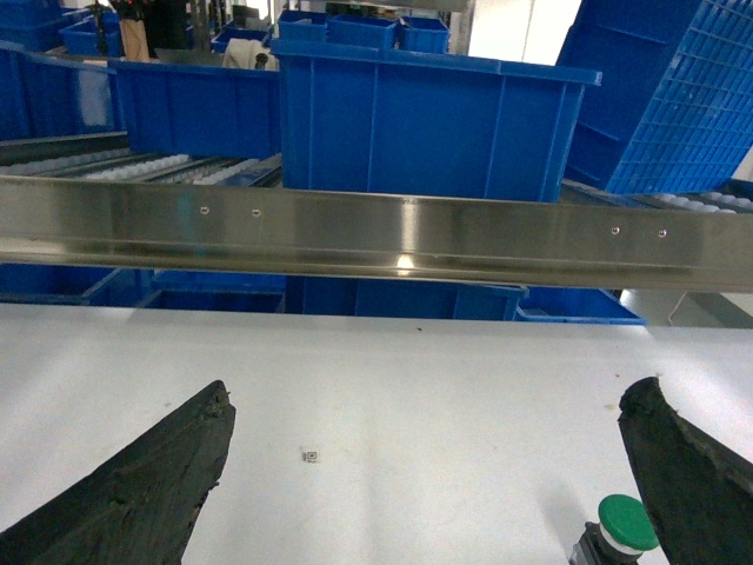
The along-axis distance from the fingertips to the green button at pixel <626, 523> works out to eleven centimetres.
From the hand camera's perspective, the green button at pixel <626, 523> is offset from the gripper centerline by twenty-one centimetres down.
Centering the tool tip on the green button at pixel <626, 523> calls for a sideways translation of fifteen centimetres to the right.
